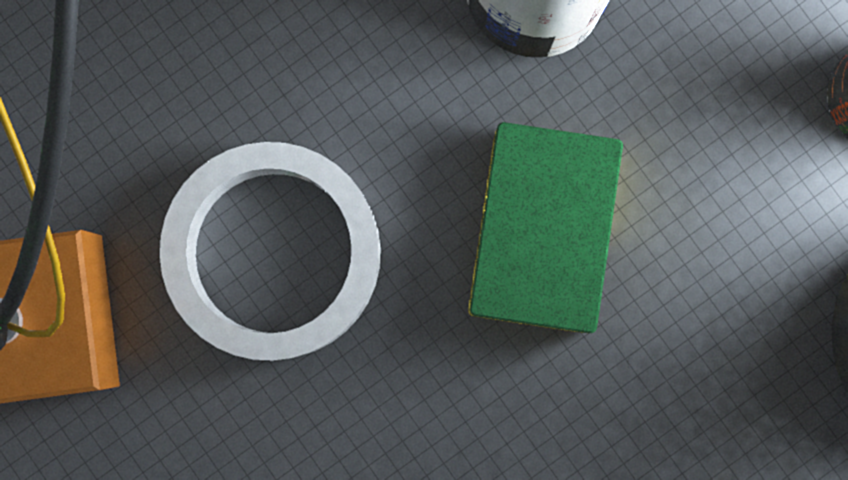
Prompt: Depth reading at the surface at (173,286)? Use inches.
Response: 24.6 inches.

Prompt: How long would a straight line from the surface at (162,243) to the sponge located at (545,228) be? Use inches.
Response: 6.9 inches.

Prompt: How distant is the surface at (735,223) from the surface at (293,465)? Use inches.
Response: 9.4 inches.

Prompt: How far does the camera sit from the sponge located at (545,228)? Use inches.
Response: 24.3 inches.

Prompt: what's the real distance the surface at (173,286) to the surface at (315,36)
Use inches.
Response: 5.4 inches.

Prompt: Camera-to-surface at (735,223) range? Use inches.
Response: 25.5 inches.

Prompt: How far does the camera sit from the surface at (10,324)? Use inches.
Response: 23.6 inches.

